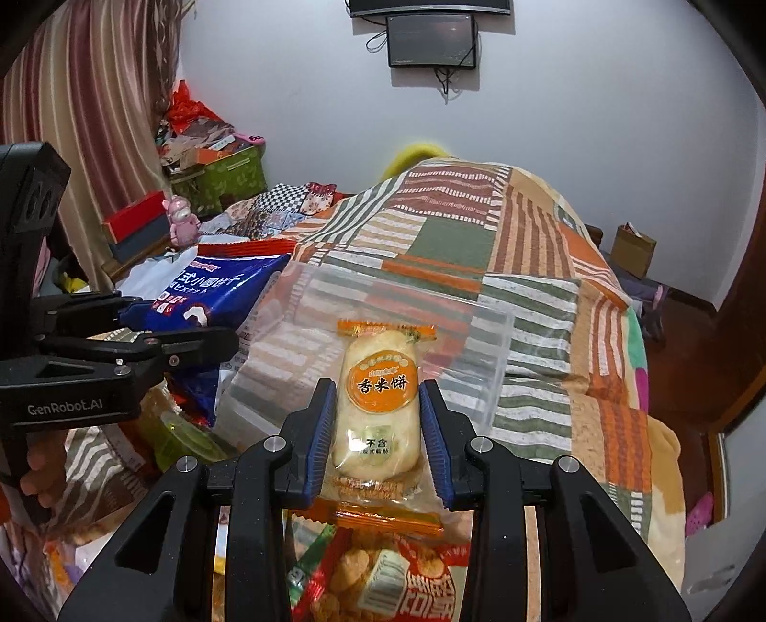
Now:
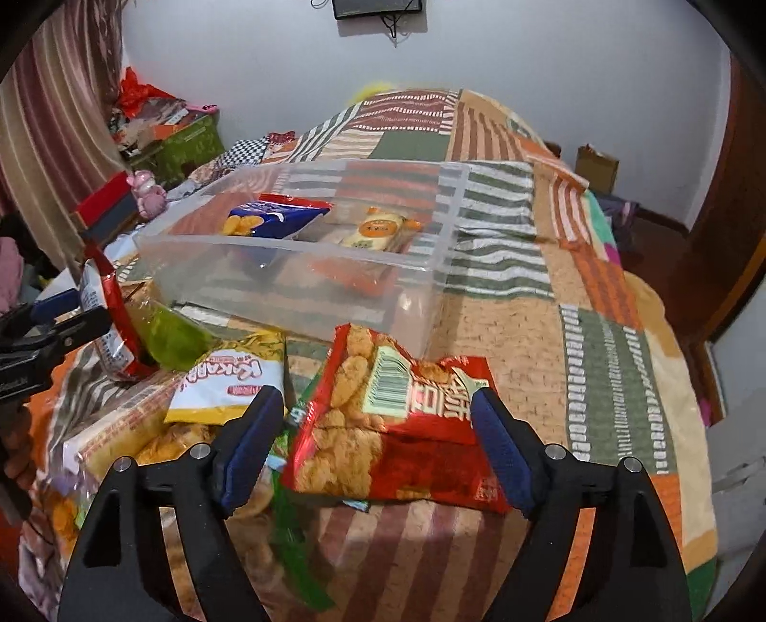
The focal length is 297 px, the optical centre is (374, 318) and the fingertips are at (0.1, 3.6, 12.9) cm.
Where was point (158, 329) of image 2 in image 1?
[167, 446]
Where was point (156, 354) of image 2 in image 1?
[162, 466]
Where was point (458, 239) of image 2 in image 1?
[489, 379]
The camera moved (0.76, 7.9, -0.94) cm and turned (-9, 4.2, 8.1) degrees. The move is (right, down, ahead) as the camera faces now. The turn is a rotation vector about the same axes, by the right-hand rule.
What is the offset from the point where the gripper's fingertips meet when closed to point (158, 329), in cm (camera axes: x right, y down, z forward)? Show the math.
Match in image 1: (167, 446)
Lens distortion: too large to triangulate
Estimated depth ≈ 17.0 cm
Right of the camera ≈ -15.4 cm
Down from the camera ≈ 0.8 cm
Offset = (right, down, depth) − fingertips = (-15.4, 0.8, 17.0) − (0.1, 3.6, 12.9) = (-15.5, -2.8, 4.1) cm
Would the fingertips close on that exact spot? no
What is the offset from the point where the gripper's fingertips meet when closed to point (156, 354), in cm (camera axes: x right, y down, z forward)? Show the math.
Match in image 1: (162, 466)
Lens distortion: too large to triangulate
Estimated depth ≈ 17.0 cm
Right of the camera ≈ -15.7 cm
Down from the camera ≈ 2.6 cm
Offset = (right, down, depth) − fingertips = (-15.7, 2.6, 17.0) − (0.1, 3.6, 12.9) = (-15.8, -1.0, 4.1) cm
Would the fingertips close on that exact spot? no
